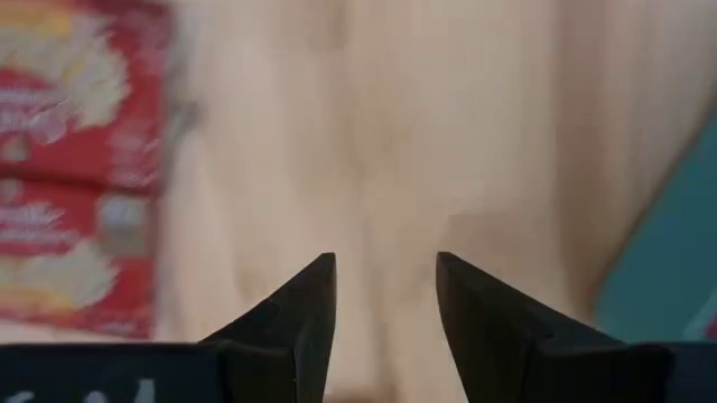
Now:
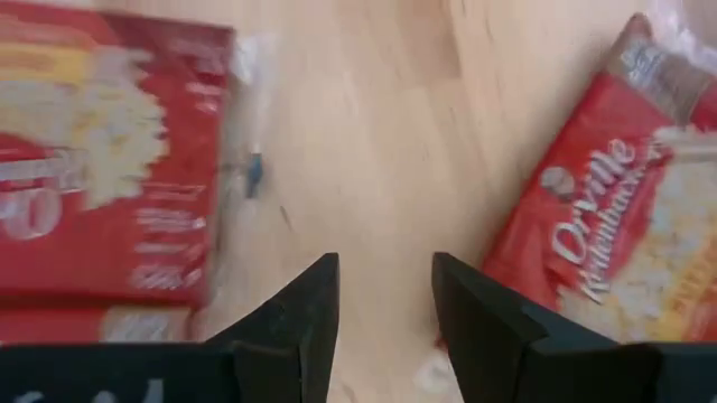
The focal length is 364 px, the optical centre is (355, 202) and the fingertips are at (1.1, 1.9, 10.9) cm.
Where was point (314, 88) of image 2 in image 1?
[233, 51]
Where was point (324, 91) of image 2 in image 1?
[241, 53]
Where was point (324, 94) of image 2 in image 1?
[241, 56]
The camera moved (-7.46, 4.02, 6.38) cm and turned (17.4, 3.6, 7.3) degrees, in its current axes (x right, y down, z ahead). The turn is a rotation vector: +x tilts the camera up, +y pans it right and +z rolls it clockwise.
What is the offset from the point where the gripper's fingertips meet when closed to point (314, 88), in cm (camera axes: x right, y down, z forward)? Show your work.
Match in image 1: (233, 51)
Lens distortion: small
Without the rotation = (233, 51) rotated by (-17.4, -3.6, -7.3) degrees = (206, 184)
Shift in x = 206 − 314 = -108 px
Pixels from centre = 206 − 355 = -149 px
Depth = (focal length × move right − pixels from centre × move ahead) ÷ shift = (364 × (-7.46) − (-149) × 6.38) ÷ (-108) = (-2715.44 − (-950.62)) ÷ (-108) = -1764.82 ÷ (-108) = 16.3 cm
Right of the camera = (x − centre x) × depth ÷ focal length = (314 − 355) × 16.3 ÷ 364 = -1.8 cm
Down from the camera = (y − centre y) × depth ÷ focal length = (88 − 202) × 16.3 ÷ 364 = -5.1 cm
From the fingertips = (right, down, depth) − fingertips = (-1.8, -5.1, 16.3) − (1.1, 1.9, 10.9) = (-2.9, -7.0, 5.4) cm
If I closed now, would that point be between the fingertips? no
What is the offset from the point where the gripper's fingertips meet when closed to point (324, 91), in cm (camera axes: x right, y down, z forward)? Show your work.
Match in image 1: (241, 53)
Lens distortion: small
Without the rotation = (241, 53) rotated by (-17.4, -3.6, -7.3) degrees = (213, 185)
Shift in x = 213 − 324 = -111 px
Pixels from centre = 213 − 355 = -142 px
Depth = (focal length × move right − pixels from centre × move ahead) ÷ shift = (364 × (-7.46) − (-142) × 6.38) ÷ (-111) = (-2715.44 − (-905.96)) ÷ (-111) = -1809.48 ÷ (-111) = 16.3 cm
Right of the camera = (x − centre x) × depth ÷ focal length = (324 − 355) × 16.3 ÷ 364 = -1.4 cm
Down from the camera = (y − centre y) × depth ÷ focal length = (91 − 202) × 16.3 ÷ 364 = -5.0 cm
From the fingertips = (right, down, depth) − fingertips = (-1.4, -5.0, 16.3) − (1.1, 1.9, 10.9) = (-2.5, -6.9, 5.4) cm
If I closed now, would that point be between the fingertips? no
